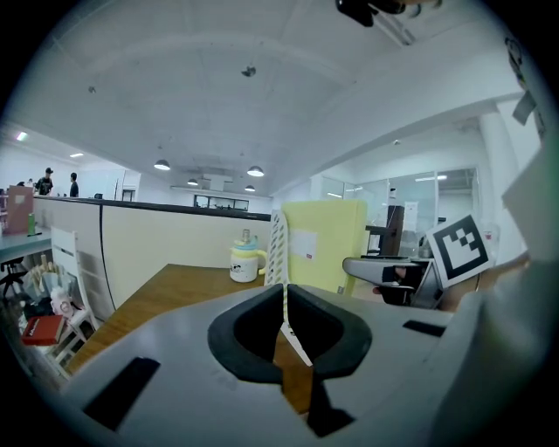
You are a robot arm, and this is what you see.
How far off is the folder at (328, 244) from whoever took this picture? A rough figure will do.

22 cm

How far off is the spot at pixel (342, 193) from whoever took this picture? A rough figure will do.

385 cm

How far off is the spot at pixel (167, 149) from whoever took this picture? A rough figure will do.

339 cm

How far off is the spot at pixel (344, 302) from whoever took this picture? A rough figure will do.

7 cm

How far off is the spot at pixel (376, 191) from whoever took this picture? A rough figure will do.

312 cm

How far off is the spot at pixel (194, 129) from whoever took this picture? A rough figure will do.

286 cm

